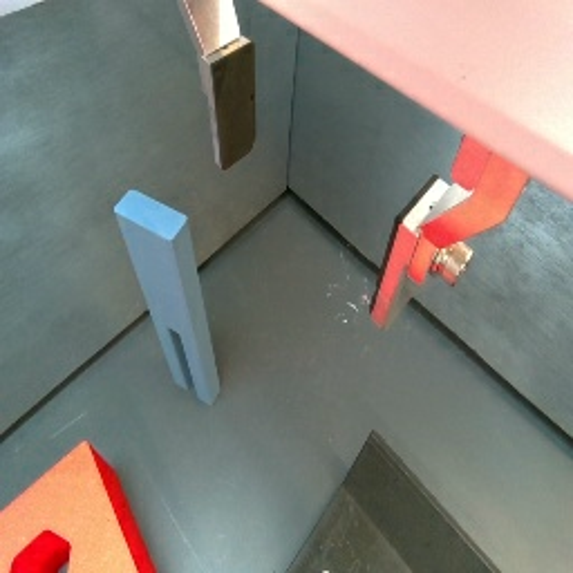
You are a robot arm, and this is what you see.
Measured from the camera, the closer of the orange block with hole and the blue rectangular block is the blue rectangular block.
